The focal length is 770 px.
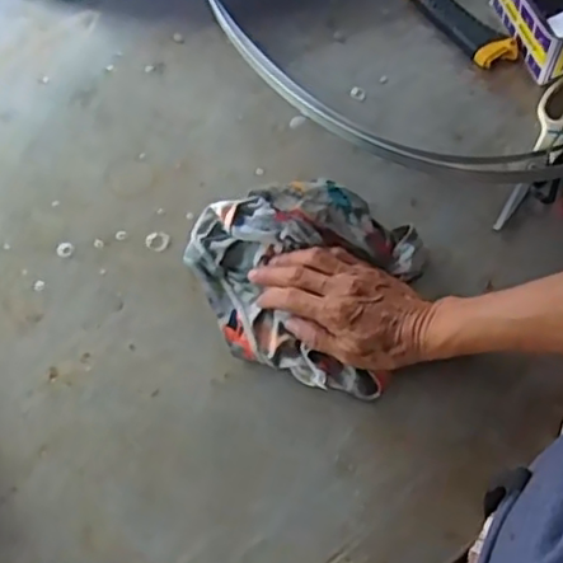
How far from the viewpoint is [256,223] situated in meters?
0.694

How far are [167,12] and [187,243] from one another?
0.809 feet

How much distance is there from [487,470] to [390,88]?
38.2cm

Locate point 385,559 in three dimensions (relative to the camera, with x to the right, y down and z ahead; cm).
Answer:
(8.7, 22.8, 63.5)

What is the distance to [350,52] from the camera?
779 mm

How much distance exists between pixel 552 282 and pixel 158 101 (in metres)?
0.425

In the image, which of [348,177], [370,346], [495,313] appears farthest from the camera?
[348,177]

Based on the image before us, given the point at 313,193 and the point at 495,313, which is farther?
the point at 313,193

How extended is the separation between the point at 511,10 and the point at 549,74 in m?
0.075

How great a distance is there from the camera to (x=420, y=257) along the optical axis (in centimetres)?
68.7

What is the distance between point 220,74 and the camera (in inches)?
30.66

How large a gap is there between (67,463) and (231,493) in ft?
0.461

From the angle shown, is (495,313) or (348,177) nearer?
(495,313)

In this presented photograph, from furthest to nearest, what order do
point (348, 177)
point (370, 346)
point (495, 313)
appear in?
point (348, 177) → point (370, 346) → point (495, 313)

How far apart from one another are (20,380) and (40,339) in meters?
0.038

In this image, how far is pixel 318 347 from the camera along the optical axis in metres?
0.660

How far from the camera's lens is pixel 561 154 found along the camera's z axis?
700mm

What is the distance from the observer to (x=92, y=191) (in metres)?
0.755

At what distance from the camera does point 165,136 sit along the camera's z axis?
2.486ft

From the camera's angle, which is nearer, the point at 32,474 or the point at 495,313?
the point at 495,313

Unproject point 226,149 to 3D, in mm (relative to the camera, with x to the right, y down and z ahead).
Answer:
(-50, -127, 754)

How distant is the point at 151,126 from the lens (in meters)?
0.759

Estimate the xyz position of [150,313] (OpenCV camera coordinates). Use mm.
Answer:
(-114, 28, 717)
